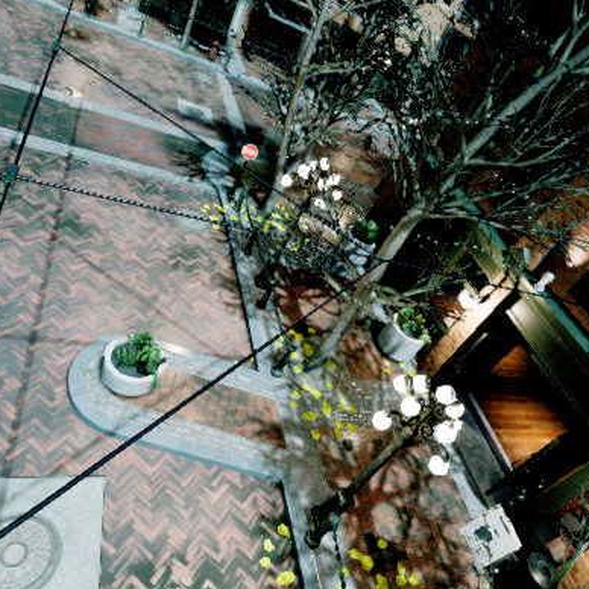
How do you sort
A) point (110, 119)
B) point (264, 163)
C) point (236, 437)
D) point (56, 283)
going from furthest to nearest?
1. point (264, 163)
2. point (110, 119)
3. point (56, 283)
4. point (236, 437)

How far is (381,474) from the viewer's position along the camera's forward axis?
9614 millimetres

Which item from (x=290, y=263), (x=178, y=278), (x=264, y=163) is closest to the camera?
(x=178, y=278)

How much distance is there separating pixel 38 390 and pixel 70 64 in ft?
45.1

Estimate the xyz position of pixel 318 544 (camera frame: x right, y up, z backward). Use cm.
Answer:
(39, -399, -791)

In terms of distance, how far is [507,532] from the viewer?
8.60 meters

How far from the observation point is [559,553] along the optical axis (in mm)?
8772

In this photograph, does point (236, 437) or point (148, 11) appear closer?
point (236, 437)

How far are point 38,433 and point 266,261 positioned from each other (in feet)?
23.1

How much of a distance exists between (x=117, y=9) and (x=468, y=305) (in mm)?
22510

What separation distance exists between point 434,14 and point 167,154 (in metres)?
21.5

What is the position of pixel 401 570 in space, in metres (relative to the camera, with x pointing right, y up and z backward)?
(1.81, -4.62, -8.28)

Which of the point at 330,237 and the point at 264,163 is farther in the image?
the point at 264,163

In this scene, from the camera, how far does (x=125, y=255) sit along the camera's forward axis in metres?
11.2

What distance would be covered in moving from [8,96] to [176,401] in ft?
36.0

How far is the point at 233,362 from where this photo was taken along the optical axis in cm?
1026

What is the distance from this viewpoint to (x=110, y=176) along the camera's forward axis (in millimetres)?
13208

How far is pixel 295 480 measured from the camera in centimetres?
869

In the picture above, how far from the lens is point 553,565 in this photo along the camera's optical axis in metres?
8.89

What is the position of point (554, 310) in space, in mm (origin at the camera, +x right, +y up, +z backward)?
(4914, -288, -9032)

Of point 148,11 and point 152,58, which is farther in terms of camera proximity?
point 148,11

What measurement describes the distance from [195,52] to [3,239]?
672 inches

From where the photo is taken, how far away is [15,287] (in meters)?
9.34
